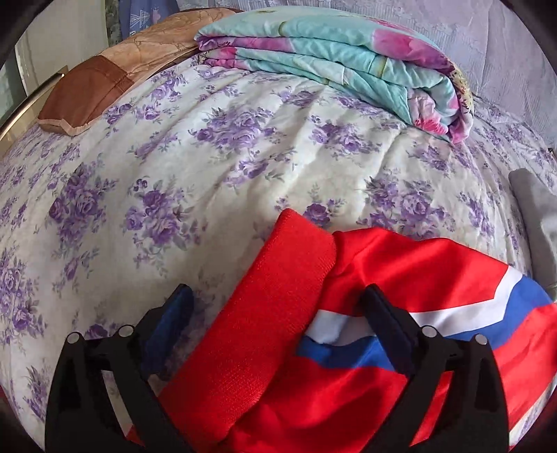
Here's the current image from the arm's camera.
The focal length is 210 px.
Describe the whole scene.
A bed is covered with a pale sheet printed with purple flowers, and a red garment with a white and blue band is bunched up on it near two black gripper jaws. Behind it is a folded turquoise and pink blanket, with a brown patterned cloth to the left. Part of a grey item shows at the right edge.
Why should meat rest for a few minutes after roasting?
Resting helps the meat hold on to its juices when it is sliced.
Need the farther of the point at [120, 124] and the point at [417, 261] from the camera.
the point at [120, 124]
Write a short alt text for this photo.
A red garment with white and blue stripes lies on a purple floral bedsheet in front of a black gripper.
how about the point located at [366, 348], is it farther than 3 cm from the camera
yep
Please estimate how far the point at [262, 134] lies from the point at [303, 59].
16.3 cm
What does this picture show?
It shows a bed with a floral sheet, a red, white and blue piece of clothing on it, and the dark jaws of a gripper in the foreground.
